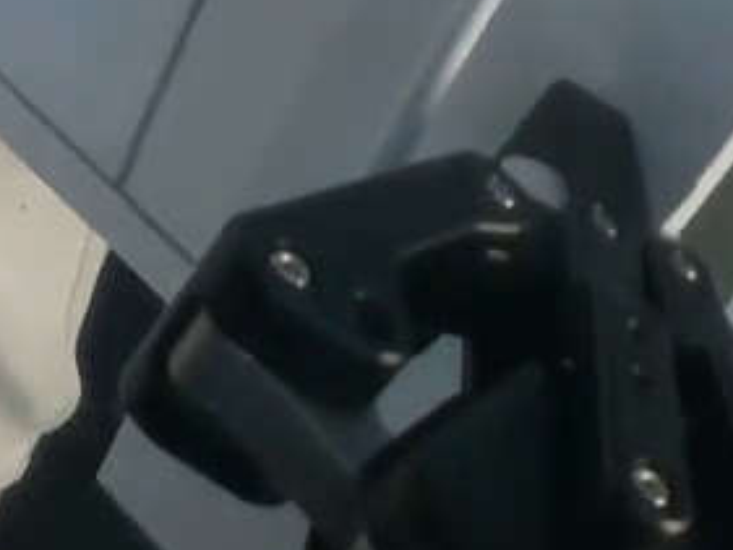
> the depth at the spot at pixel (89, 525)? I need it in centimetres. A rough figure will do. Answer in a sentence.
From the viewpoint of this photo, the spot at pixel (89, 525) is 117 cm away.
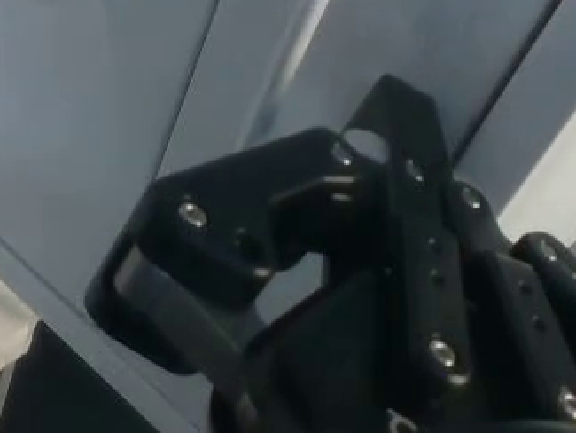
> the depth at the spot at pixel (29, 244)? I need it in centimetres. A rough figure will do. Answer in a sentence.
From the viewpoint of this photo, the spot at pixel (29, 244) is 38 cm away.
